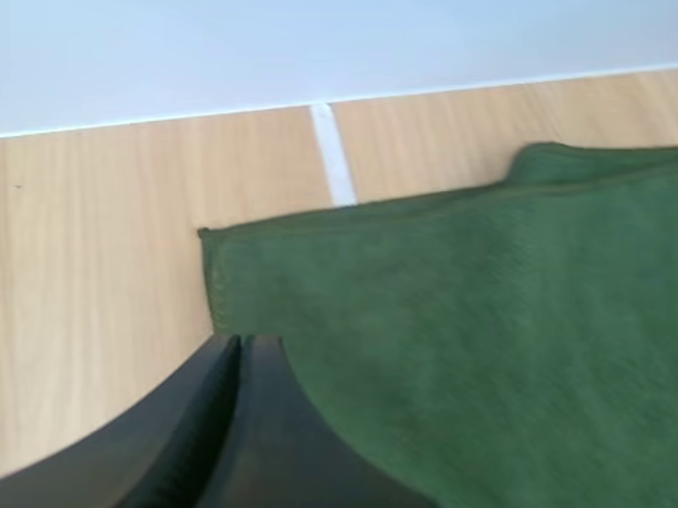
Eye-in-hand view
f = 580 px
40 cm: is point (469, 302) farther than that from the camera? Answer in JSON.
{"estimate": false}

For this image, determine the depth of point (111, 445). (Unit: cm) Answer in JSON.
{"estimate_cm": 7.1}

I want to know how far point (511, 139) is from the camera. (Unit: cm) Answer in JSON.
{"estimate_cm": 33.4}

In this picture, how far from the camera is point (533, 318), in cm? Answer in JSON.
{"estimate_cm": 30.1}

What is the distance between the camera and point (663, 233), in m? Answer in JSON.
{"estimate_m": 0.327}

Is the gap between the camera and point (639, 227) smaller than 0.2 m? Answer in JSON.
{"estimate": false}

